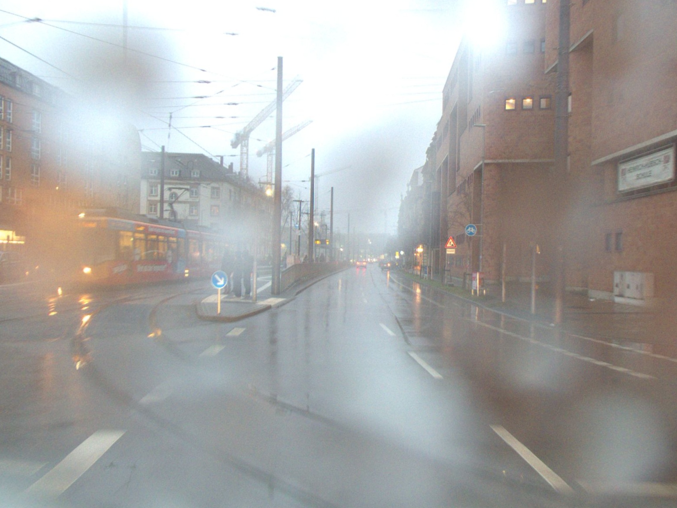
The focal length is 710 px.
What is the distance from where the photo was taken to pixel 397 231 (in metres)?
49.4

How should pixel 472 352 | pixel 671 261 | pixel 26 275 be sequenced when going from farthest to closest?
pixel 472 352, pixel 26 275, pixel 671 261

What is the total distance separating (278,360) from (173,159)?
211 inches

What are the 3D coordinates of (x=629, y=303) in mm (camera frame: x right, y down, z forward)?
(12412, 2010, 29863)

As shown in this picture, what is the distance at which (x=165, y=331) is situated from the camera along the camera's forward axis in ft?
56.6

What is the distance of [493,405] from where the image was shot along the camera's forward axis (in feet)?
25.6

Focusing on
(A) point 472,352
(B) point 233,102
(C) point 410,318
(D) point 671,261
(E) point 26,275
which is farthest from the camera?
(C) point 410,318

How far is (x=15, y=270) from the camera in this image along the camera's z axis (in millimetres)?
34262

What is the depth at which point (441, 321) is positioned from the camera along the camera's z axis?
49.1 meters

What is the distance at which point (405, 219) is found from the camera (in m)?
49.5

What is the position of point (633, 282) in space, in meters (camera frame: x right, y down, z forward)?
(12.51, 1.13, 29.75)

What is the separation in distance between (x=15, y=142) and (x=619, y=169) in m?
60.5

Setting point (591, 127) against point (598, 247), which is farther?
point (591, 127)

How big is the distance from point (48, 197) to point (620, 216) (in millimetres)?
65378

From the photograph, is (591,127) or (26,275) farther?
(591,127)

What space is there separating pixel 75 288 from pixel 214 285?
45.1 feet

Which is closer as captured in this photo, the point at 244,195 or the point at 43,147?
the point at 244,195

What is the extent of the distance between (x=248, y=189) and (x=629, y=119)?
2119 centimetres

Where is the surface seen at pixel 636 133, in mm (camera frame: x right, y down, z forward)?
(13090, -5049, 30701)

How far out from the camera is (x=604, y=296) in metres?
34.1

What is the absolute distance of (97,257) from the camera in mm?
29535

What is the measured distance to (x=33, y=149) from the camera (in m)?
75.6

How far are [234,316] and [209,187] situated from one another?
309 cm
